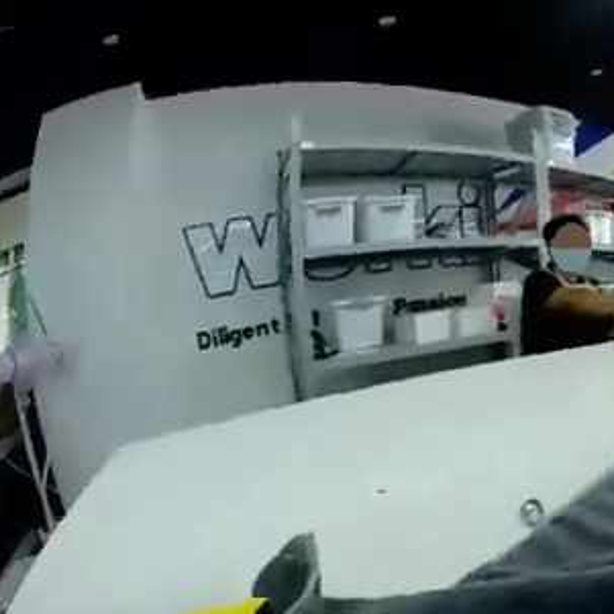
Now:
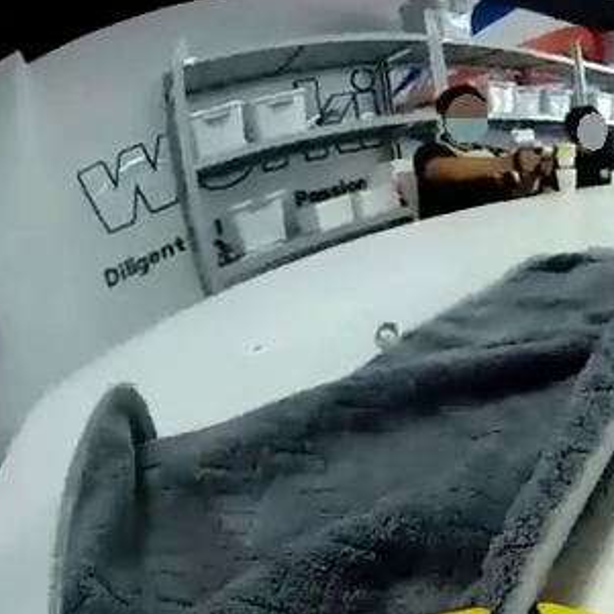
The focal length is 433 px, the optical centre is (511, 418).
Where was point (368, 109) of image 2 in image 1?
[472, 225]
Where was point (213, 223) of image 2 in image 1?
[311, 313]
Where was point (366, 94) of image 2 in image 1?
[471, 209]
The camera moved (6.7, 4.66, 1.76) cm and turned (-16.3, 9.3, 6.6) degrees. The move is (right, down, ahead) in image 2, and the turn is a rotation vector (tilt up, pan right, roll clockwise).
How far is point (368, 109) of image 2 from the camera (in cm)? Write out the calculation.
In image 1: (472, 225)
Lens distortion: too large to triangulate
Depth: about 232.1 cm
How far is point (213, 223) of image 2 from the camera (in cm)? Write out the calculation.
In image 1: (311, 313)
Lens distortion: too large to triangulate
Depth: about 188.5 cm
